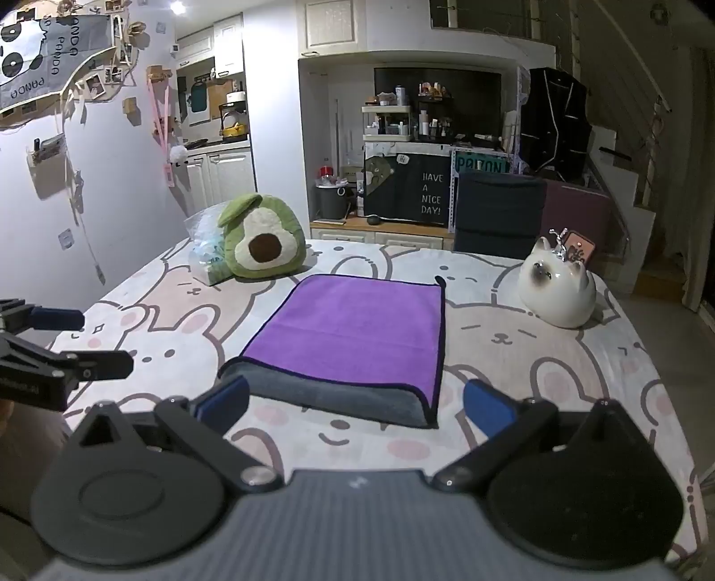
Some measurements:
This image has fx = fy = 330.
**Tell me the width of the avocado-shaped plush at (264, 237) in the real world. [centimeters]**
about 16.9 centimeters

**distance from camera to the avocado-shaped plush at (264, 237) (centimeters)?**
about 66.0 centimeters

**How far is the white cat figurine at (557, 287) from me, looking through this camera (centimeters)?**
about 49.3 centimeters

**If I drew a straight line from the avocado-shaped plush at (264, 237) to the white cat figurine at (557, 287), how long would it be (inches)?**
about 22.4 inches

